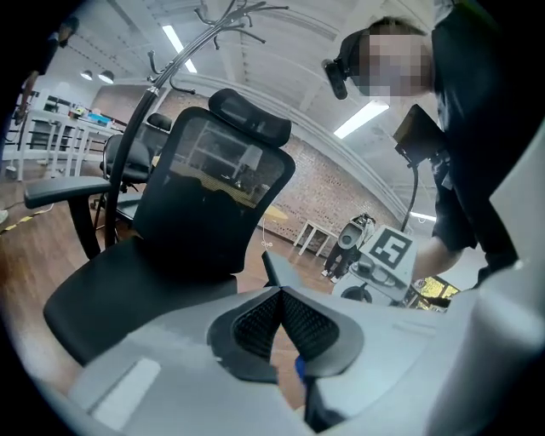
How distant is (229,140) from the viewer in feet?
1.449

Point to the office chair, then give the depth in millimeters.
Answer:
[204, 205], 432 millimeters

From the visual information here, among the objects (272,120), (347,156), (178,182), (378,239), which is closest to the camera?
(378,239)

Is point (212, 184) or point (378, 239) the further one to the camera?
point (212, 184)

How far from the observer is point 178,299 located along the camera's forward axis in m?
0.301

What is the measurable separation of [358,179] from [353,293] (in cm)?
344.5

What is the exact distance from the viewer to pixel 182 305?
11.56 inches

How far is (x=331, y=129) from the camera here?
2.261 metres

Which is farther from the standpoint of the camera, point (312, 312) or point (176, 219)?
point (176, 219)

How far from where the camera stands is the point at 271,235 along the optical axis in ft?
11.071

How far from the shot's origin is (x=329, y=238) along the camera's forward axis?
3.270 metres

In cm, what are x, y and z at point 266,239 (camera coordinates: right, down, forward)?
(-24.1, 42.7, 291.4)

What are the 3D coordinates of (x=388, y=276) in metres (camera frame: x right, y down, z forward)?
(0.174, 0.086, 0.154)

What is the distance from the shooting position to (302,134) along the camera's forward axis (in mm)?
2550

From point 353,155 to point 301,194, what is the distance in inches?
59.57

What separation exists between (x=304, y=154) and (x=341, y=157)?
0.880 m

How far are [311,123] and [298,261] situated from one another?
291.8cm

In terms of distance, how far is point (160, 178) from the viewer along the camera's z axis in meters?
0.364
